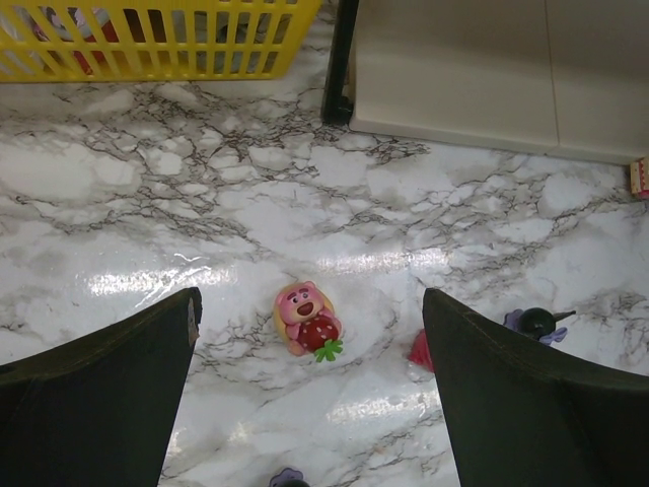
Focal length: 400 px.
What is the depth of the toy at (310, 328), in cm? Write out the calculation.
Real span ≈ 6.5 cm
Edges: (289, 286), (325, 358)
Span in pixels = √((325 - 289)² + (358 - 286)²) = 80 px
Distance = focal length × real span / span in pixels = 400 × 6.5 / 80 = 32.5 cm
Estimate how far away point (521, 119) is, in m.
0.42
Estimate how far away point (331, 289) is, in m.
0.37
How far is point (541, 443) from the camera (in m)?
0.07
